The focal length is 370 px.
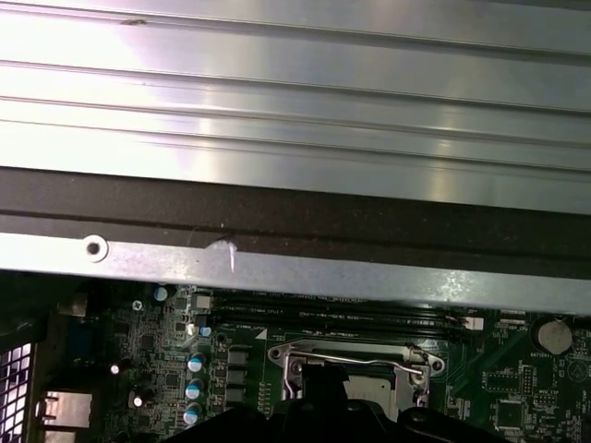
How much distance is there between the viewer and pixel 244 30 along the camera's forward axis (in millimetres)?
243

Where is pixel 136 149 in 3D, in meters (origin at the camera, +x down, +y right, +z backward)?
(-0.052, -0.105, -0.242)

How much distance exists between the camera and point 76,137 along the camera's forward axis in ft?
0.80

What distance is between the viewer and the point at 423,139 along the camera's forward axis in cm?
24.0

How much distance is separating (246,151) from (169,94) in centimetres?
6.4

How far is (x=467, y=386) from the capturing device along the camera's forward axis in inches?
8.36

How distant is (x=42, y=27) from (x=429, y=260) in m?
0.30

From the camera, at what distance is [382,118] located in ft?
0.79

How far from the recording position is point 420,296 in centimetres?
6.6

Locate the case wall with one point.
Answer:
(295,271)

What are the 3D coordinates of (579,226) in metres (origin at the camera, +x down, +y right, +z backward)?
(0.000, 0.051, -0.065)

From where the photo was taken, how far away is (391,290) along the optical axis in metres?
0.07

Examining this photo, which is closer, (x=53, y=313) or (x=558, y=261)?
(x=558, y=261)

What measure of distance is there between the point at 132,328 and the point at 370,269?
188 millimetres

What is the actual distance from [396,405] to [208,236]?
0.18m

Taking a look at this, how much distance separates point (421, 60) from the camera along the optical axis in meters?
0.24

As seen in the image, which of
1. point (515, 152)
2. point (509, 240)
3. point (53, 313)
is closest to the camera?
point (509, 240)

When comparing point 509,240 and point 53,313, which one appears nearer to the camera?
point 509,240
